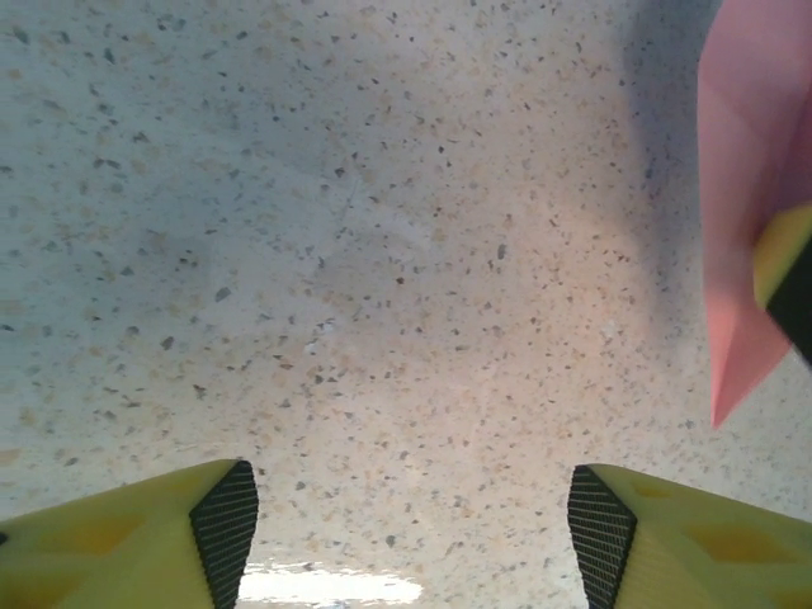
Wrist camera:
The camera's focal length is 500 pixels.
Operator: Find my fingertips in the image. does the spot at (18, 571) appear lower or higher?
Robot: Lower.
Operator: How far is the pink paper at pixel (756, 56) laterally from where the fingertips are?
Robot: 12.2 cm to the right.
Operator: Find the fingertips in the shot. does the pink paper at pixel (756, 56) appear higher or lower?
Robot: Higher.
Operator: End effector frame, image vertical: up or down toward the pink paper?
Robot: Up.
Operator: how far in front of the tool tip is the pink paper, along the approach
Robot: About 13.1 cm.
